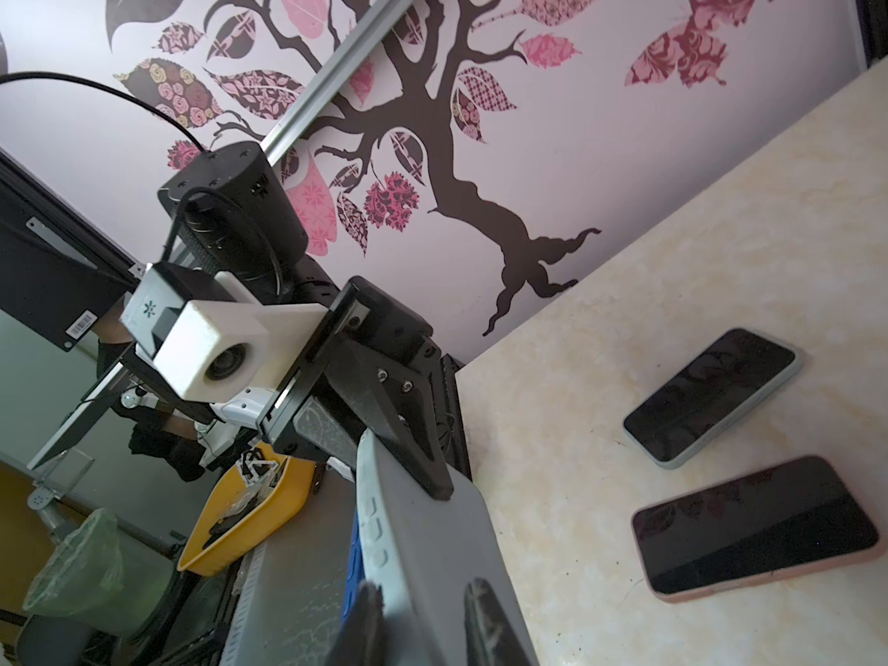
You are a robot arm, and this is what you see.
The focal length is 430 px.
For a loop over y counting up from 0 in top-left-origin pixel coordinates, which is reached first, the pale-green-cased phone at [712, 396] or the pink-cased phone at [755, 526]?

the pale-green-cased phone

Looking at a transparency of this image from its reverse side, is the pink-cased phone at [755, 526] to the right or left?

left

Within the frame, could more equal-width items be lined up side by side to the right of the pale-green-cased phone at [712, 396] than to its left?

no

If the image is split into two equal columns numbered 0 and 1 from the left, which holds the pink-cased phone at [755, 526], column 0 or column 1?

column 1

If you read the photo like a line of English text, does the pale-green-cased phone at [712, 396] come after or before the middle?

after

